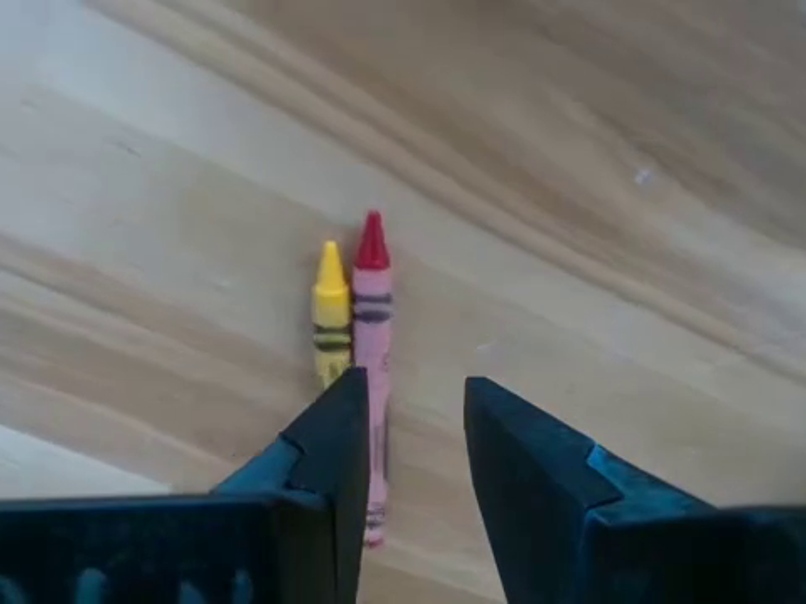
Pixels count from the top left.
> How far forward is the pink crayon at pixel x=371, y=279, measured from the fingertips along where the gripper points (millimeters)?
15 millimeters
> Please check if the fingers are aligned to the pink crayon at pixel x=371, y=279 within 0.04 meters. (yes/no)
yes
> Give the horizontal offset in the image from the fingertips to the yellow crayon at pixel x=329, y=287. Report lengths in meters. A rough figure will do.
left 0.02 meters
